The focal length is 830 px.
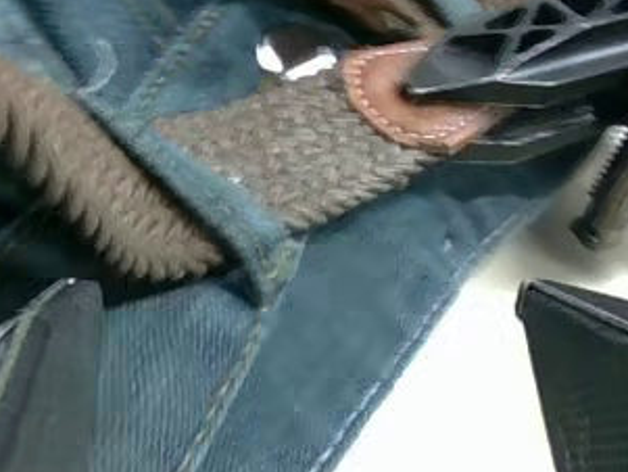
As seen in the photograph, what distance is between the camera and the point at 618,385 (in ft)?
0.252

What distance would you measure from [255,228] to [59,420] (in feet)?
0.230

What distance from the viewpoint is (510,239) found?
0.216 m

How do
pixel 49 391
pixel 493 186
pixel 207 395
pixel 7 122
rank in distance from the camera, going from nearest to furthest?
pixel 49 391, pixel 7 122, pixel 207 395, pixel 493 186

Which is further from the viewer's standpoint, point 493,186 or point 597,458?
point 493,186

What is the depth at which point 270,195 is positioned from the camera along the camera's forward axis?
14.9cm

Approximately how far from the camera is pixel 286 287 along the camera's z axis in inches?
5.84

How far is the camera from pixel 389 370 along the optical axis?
0.158 m

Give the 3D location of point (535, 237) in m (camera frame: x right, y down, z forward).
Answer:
(0.059, 0.000, 0.225)

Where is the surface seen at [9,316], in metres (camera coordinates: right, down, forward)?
(-0.028, 0.007, 0.072)

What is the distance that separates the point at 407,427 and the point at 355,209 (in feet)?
0.146

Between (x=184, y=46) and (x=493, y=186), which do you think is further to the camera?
(x=493, y=186)

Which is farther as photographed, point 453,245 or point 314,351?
point 453,245

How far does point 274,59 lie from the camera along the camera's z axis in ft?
0.573

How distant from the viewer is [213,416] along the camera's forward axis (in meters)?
0.125

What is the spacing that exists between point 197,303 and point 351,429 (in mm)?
38

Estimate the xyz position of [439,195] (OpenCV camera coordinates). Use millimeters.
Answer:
(28, -9, 190)

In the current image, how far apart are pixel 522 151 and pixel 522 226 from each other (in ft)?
0.097

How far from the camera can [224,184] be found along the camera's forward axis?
0.464ft

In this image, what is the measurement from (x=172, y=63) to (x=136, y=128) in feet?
0.094

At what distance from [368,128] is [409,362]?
0.048 m

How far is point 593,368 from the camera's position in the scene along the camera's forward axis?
0.082m

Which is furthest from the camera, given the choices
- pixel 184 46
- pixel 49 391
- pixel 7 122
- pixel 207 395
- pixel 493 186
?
pixel 493 186
